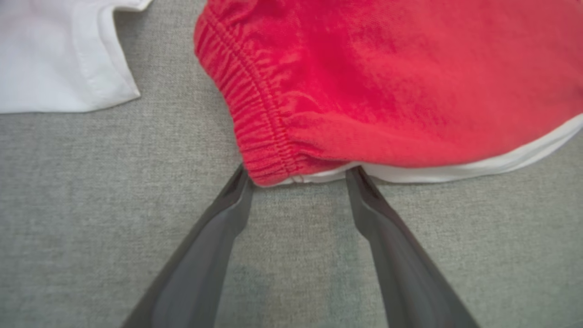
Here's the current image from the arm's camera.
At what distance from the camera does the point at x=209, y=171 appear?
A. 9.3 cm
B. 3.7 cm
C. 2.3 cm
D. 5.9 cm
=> A
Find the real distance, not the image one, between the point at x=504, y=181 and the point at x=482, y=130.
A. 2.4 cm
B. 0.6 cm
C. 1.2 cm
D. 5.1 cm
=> D
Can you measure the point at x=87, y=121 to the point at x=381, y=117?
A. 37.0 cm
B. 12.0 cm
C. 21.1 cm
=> B
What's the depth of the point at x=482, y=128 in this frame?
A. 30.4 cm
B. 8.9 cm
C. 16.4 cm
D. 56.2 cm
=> B
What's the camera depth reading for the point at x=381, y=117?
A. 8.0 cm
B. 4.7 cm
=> A
